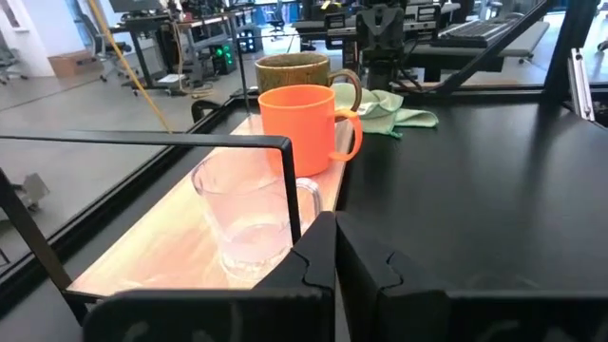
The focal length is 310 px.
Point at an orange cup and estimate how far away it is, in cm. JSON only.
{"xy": [300, 113], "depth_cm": 31.3}
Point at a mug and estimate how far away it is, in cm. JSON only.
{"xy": [286, 69], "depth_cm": 37.3}
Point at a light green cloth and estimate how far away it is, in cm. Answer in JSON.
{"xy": [383, 115], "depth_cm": 58.1}
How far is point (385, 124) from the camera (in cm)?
56.4
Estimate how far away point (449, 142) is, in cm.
50.4
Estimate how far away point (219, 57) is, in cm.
422.3
